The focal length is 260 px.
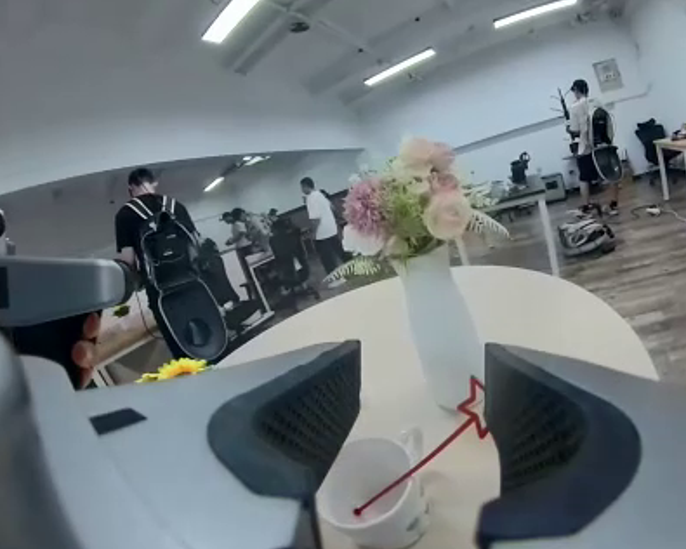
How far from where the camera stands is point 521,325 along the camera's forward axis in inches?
17.81

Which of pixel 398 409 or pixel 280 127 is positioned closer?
pixel 398 409

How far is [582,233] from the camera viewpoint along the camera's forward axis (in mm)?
1520

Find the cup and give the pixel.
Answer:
[375, 506]

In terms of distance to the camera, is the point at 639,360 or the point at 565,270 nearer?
the point at 639,360

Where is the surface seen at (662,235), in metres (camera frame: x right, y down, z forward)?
(2.590, -0.155, 1.136)

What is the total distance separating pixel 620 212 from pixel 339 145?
4.305m

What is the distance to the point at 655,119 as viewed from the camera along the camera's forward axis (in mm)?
1671

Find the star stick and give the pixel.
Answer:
[431, 450]

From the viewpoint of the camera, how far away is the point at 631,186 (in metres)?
2.187

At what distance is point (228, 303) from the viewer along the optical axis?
268.5cm

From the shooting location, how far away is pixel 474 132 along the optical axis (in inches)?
143.14

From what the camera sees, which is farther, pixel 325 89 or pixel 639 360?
pixel 325 89

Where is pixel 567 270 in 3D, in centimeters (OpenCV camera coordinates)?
(173.6, 5.1, 159.8)

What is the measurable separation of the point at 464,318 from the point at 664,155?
3878 millimetres

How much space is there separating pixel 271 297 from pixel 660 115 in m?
6.350

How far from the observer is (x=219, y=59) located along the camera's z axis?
2.707 m

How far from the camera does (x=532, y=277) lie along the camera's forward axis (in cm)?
55.9

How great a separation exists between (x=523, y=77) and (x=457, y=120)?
4.579 ft
